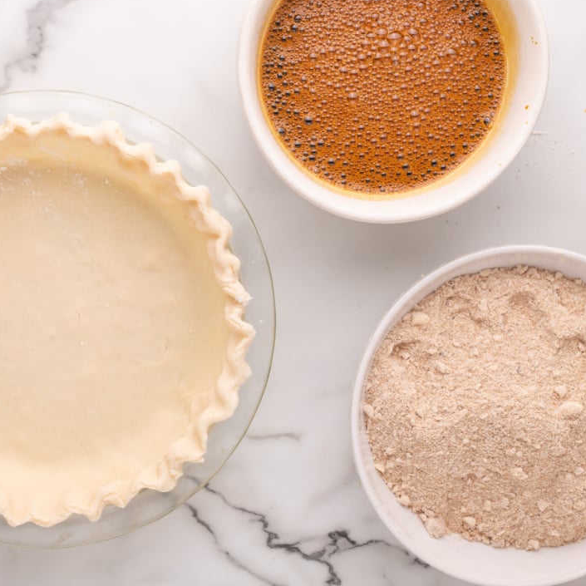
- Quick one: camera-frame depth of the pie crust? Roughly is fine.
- 61 cm
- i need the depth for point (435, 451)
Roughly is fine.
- 61 cm
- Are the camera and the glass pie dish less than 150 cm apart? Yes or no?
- yes
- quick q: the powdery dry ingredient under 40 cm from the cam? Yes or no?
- no
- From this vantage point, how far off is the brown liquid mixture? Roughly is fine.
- 60 cm
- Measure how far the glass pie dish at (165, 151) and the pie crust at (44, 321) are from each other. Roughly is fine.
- 12 cm
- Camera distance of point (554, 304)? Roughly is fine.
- 62 cm
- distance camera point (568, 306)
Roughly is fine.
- 62 cm
